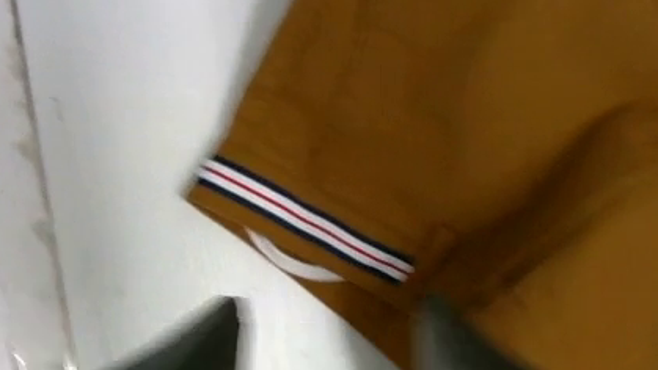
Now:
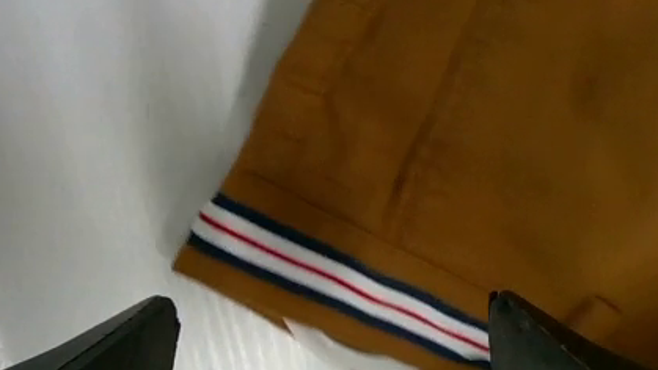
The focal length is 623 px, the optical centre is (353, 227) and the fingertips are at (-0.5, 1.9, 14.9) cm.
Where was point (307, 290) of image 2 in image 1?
[263, 211]
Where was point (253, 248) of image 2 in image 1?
[233, 184]
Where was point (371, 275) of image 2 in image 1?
[301, 204]
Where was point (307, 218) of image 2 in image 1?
[262, 168]
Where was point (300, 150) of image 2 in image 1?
[259, 130]
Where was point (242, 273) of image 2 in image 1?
[226, 198]
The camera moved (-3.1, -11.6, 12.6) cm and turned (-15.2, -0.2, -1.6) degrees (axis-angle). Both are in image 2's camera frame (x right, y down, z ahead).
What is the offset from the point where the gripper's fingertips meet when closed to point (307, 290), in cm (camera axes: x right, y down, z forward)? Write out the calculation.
In image 1: (263, 211)
Lens distortion: small
Without the rotation = (263, 211) rotated by (15.2, 0.2, 1.6) degrees = (264, 38)
Shift in y = 38 − 290 = -252 px
Pixels from centre = 38 − 227 = -189 px
Depth = (focal length × move down − pixels from centre × move ahead) / shift = (623 × (-11.6) − (-189) × 12.6) / (-252) = (-7226.8 − (-2381.4)) / (-252) = -4845.4 / (-252) = 19.2 cm
Right of the camera = (x − centre x) × depth / focal length = (307 − 353) × 19.2 / 623 = -1.4 cm
Down from the camera = (y − centre y) × depth / focal length = (290 − 227) × 19.2 / 623 = 1.9 cm
Offset = (right, down, depth) − fingertips = (-1.4, 1.9, 19.2) − (-0.5, 1.9, 14.9) = (-0.9, 0.0, 4.3) cm
Between the fingers? no
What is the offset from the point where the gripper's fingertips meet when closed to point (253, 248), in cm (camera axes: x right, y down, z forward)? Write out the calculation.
In image 1: (233, 184)
Lens distortion: small
Without the rotation = (233, 184) rotated by (15.2, 0.2, 1.6) degrees = (232, 7)
Shift in y = 7 − 248 = -241 px
Pixels from centre = 7 − 227 = -220 px
Depth = (focal length × move down − pixels from centre × move ahead) / shift = (623 × (-11.6) − (-220) × 12.6) / (-241) = (-7226.8 − (-2772)) / (-241) = -4454.8 / (-241) = 18.5 cm
Right of the camera = (x − centre x) × depth / focal length = (253 − 353) × 18.5 / 623 = -3.0 cm
Down from the camera = (y − centre y) × depth / focal length = (248 − 227) × 18.5 / 623 = 0.6 cm
Offset = (right, down, depth) − fingertips = (-3.0, 0.6, 18.5) − (-0.5, 1.9, 14.9) = (-2.5, -1.3, 3.6) cm
Between the fingers? no
